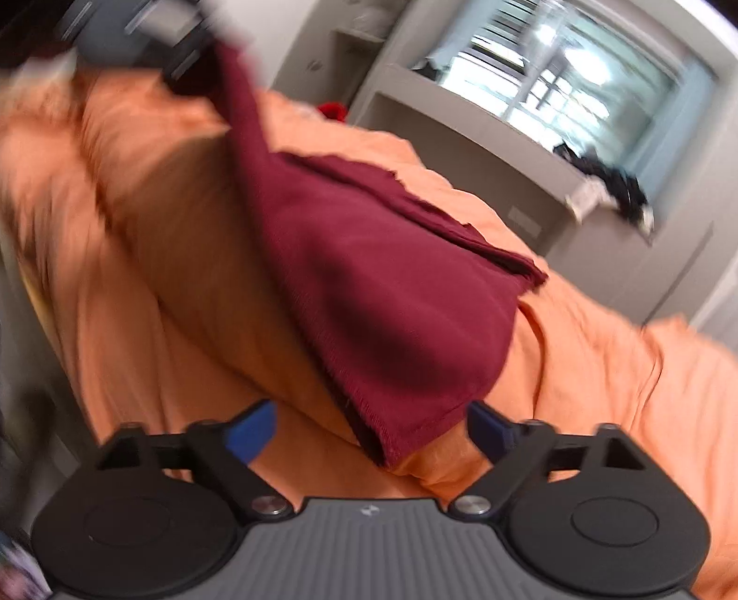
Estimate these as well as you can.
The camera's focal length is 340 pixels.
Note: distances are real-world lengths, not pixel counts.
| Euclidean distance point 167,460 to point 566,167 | 199 cm |
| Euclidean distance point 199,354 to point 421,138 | 240 cm |
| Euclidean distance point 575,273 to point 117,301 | 200 cm |
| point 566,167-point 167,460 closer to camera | Point 167,460 |
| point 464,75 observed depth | 218 cm |
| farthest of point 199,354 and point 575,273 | Point 575,273 |
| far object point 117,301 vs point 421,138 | Point 421,138 |
